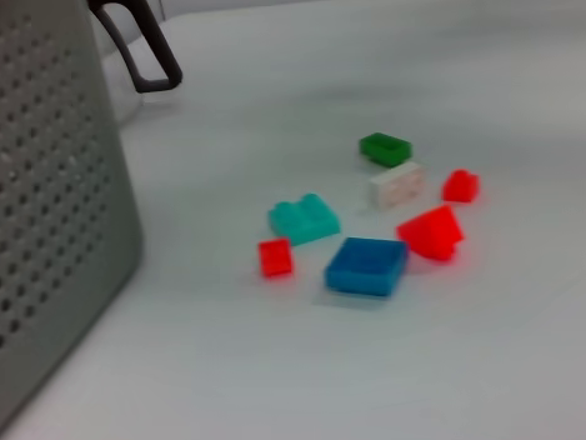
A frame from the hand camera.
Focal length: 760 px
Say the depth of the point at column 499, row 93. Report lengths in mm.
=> It's about 548 millimetres away.
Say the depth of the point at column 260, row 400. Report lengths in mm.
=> It's about 299 millimetres away.
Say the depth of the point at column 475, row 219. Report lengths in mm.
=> It's about 399 millimetres away.
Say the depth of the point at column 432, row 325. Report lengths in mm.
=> It's about 325 millimetres away.
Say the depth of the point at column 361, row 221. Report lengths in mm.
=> It's about 414 millimetres away.
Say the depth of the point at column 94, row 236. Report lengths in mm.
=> It's about 354 millimetres away.
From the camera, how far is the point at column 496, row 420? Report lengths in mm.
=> 272 millimetres, roughly.
